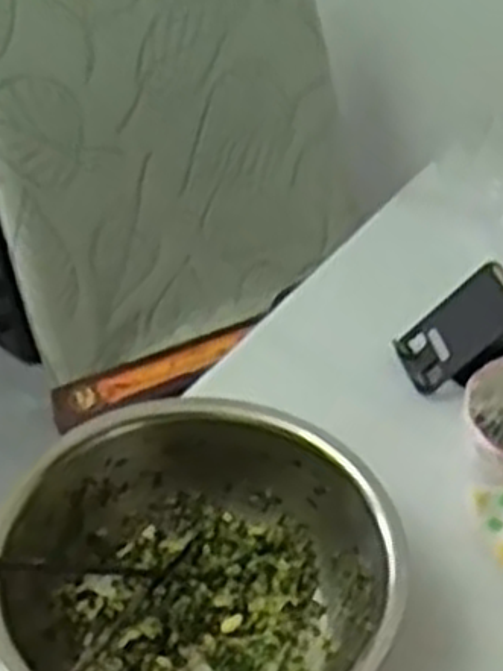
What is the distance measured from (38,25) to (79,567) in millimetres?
637

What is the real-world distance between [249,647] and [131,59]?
0.736 m

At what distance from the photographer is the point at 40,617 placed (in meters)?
0.774

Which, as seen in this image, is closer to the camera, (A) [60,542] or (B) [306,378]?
(A) [60,542]

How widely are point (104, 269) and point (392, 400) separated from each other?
1.624 ft

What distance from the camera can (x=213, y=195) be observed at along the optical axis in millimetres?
1376

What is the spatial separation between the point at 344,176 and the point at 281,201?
0.290 ft

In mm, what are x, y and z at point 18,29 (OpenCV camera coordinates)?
(-231, -304, 1197)

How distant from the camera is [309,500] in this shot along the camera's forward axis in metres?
0.802

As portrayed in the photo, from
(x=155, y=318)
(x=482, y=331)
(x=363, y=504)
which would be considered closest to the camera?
(x=363, y=504)

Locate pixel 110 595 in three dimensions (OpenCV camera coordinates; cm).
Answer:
(-10.4, 19.0, 79.8)

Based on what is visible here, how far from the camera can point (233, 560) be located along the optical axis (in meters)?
0.812

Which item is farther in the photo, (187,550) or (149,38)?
(149,38)

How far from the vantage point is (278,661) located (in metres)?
0.763

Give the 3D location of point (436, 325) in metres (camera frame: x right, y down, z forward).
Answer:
(0.163, -0.009, 0.964)

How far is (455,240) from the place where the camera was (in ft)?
3.434

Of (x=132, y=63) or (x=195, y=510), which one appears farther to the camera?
(x=132, y=63)

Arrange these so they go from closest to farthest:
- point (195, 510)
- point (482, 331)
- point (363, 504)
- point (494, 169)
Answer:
1. point (363, 504)
2. point (195, 510)
3. point (482, 331)
4. point (494, 169)

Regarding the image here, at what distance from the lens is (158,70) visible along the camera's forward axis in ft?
4.252

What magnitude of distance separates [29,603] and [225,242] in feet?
2.336

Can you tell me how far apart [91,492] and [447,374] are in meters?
0.327

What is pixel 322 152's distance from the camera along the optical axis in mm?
1409

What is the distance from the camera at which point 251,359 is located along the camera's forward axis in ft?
3.226
